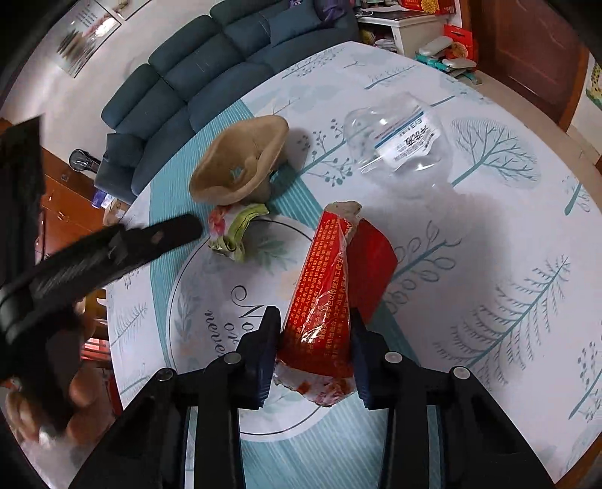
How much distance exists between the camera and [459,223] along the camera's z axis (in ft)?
0.495

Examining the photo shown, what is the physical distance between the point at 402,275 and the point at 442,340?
5.7 cm

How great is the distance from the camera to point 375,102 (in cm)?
22.4

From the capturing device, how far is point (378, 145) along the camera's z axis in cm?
15.9

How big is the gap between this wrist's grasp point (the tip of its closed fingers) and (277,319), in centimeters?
2.7

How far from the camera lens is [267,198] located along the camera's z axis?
0.224m

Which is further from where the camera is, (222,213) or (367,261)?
(222,213)

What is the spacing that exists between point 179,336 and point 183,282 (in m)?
0.066

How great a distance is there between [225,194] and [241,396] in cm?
17.7

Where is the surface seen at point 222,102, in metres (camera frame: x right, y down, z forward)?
(-0.539, -0.957, 1.106)

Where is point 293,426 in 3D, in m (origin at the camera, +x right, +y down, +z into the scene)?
(-0.014, 0.138, 0.152)

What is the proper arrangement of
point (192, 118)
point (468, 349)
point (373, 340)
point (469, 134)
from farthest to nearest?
point (192, 118)
point (469, 134)
point (468, 349)
point (373, 340)

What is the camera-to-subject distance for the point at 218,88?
113.1cm

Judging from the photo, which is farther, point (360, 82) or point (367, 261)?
point (360, 82)

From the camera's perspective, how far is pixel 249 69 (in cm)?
107.2

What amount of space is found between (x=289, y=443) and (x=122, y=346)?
1.134 ft

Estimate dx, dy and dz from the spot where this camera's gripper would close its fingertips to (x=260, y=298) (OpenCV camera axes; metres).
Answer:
(-0.044, -0.001, 0.068)

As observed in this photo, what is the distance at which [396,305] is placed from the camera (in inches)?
6.03

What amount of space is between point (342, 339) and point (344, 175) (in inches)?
6.09

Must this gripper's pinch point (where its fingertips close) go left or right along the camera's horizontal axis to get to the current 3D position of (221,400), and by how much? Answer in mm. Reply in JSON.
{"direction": "left", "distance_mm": 28}

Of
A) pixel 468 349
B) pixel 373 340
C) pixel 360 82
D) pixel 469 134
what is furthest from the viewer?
pixel 360 82

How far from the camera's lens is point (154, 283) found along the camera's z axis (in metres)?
0.280

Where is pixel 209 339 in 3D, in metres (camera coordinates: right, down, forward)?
(-0.102, 0.083, 0.208)

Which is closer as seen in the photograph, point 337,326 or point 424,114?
point 337,326

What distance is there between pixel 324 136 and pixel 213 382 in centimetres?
24.9

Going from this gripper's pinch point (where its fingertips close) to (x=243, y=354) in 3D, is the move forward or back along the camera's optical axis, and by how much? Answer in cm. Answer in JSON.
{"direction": "back", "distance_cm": 4.8}

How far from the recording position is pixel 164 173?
38.5 cm
